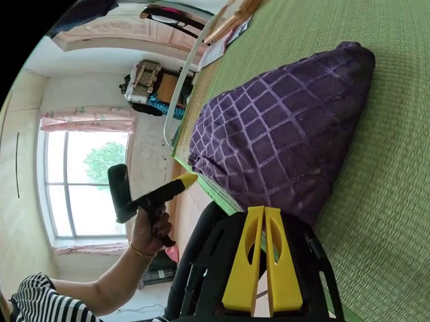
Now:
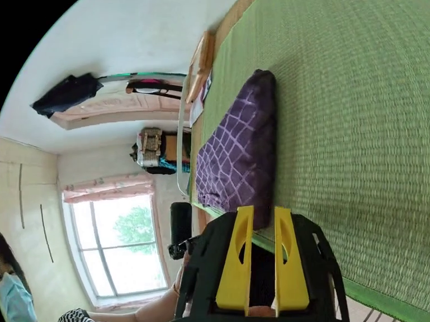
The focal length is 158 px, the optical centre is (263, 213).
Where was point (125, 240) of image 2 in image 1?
[93, 176]
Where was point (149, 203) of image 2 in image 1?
[126, 142]
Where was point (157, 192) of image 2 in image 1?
[137, 131]
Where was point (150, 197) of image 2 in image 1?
[128, 135]
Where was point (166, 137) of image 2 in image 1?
[163, 74]
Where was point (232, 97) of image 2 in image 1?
[283, 55]
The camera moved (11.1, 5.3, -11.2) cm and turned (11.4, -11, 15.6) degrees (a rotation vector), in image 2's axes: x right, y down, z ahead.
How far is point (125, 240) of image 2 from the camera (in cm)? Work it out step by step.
Match in image 1: (93, 176)
Lens distortion: too large to triangulate
Estimated depth ≈ 323.9 cm
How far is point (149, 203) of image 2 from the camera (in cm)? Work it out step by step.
Match in image 1: (126, 142)
Lens distortion: too large to triangulate
Estimated depth ≈ 333.2 cm
